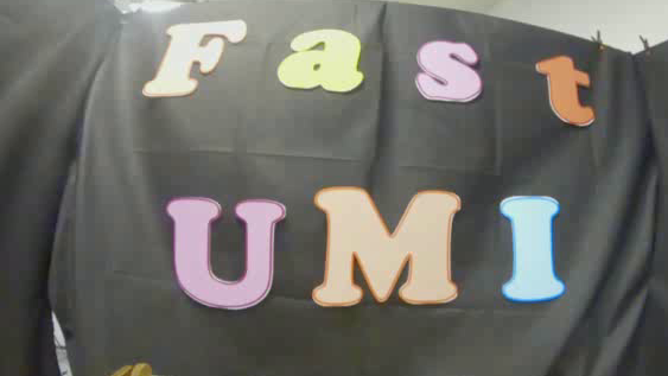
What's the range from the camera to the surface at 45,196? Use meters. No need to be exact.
0.95 m

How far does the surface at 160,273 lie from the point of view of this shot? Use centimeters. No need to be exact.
95 cm

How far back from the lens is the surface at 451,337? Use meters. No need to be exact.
0.87 m

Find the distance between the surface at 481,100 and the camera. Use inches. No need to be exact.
43 in

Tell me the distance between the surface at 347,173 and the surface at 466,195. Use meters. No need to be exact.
0.33 m

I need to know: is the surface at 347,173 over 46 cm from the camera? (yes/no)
Yes

